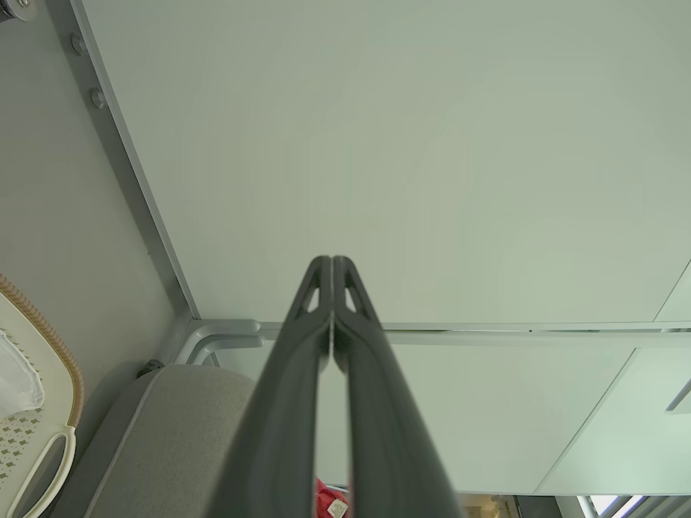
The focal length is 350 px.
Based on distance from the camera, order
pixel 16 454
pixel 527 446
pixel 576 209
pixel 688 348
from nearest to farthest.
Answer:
pixel 16 454 < pixel 576 209 < pixel 688 348 < pixel 527 446

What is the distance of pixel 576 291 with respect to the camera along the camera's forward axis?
2.560ft

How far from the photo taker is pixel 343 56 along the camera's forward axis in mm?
537

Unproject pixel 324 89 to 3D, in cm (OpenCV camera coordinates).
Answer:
(-3.4, -28.0, 56.7)

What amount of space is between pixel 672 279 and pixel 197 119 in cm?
99.6

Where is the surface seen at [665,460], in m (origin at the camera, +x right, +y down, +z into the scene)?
(1.031, 0.650, 1.155)

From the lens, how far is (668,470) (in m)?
1.191

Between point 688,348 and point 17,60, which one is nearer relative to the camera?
point 17,60

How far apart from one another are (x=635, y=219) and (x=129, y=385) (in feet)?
3.419

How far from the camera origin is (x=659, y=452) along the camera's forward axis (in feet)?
3.689

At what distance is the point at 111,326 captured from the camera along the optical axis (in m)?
0.665

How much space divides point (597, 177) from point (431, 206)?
28.2 centimetres

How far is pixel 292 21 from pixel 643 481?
174.8 cm

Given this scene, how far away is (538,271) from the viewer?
75.5 cm

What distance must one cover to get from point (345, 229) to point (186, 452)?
49.0cm

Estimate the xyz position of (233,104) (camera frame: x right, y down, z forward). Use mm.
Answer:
(-192, -266, 582)

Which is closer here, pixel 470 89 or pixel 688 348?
pixel 470 89

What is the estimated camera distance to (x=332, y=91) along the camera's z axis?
22.37 inches

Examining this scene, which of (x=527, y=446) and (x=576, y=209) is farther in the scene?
(x=527, y=446)

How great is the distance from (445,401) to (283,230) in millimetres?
678

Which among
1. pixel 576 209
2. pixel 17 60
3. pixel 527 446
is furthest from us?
pixel 527 446

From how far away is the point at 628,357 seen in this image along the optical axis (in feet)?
2.866

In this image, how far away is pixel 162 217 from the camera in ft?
2.350
